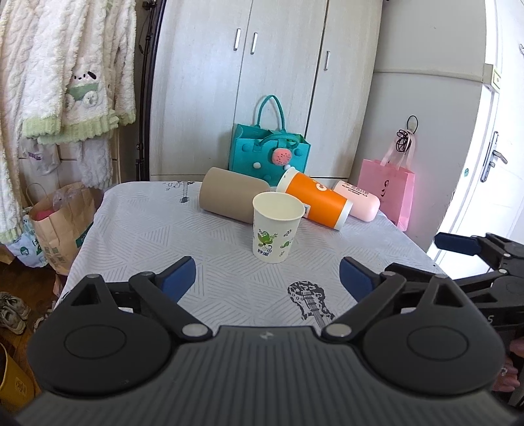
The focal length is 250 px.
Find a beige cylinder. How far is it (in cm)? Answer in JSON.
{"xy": [228, 193], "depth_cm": 38.0}
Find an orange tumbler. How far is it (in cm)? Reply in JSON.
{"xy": [326, 207], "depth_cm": 42.0}
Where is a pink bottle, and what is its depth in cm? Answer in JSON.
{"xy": [366, 204], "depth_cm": 47.0}
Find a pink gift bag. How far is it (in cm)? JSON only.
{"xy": [392, 182], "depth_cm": 94.2}
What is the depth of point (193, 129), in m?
0.944
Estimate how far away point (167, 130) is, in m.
0.907
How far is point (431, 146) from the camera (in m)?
0.799
